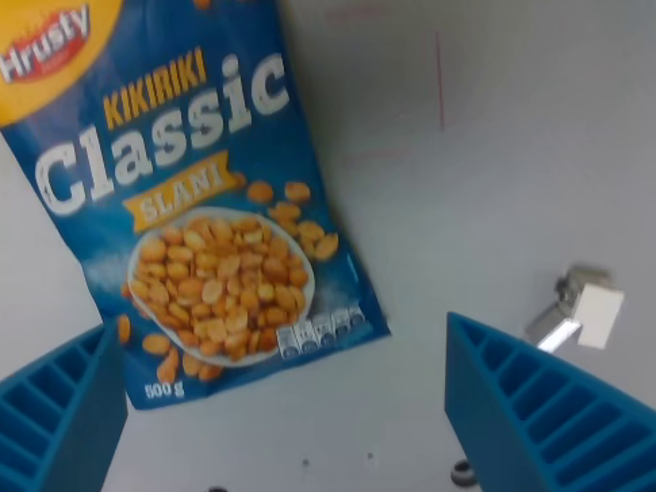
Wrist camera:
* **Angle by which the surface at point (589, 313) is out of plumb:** 90°
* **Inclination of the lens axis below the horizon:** 71°
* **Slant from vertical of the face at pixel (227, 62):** 84°
